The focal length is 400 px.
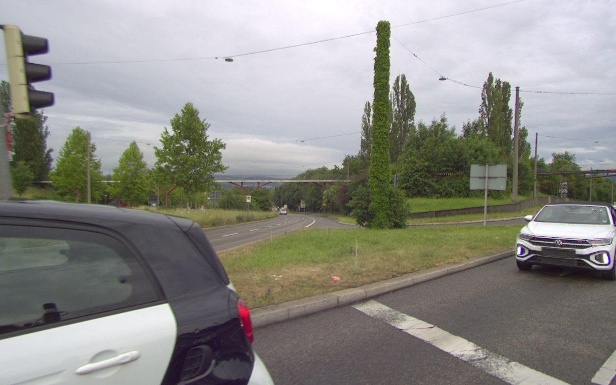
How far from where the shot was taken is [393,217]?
76.2ft

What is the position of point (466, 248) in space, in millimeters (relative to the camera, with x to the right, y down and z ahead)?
(4477, 1517, 11218)

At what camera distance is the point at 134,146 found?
75229mm

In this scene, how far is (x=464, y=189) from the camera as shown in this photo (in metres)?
43.4

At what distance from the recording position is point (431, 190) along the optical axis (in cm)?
4384

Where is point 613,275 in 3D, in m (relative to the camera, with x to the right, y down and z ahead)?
(6.06, 1.59, 7.95)

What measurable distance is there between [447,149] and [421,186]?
16.6 feet

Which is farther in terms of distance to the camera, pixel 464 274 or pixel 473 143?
pixel 473 143

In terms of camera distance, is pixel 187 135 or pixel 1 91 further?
pixel 187 135

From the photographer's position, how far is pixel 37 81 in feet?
13.8

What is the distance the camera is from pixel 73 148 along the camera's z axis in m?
56.1

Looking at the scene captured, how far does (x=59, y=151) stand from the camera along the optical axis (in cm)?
5505

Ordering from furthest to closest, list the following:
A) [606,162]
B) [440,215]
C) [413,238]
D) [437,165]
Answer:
[606,162] → [437,165] → [440,215] → [413,238]

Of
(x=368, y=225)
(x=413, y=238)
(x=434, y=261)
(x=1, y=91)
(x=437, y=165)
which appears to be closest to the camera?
(x=1, y=91)

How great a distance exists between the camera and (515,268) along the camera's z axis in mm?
8932

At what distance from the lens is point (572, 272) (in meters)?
8.50

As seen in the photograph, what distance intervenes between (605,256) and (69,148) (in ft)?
204

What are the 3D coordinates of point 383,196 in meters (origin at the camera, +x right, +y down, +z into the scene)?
(4.41, 0.21, 23.10)

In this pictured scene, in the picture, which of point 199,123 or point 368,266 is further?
point 199,123

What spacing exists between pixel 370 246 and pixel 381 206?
10948 millimetres

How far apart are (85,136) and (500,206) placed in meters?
53.6

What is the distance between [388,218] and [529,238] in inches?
583

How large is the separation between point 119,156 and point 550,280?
77.9 metres
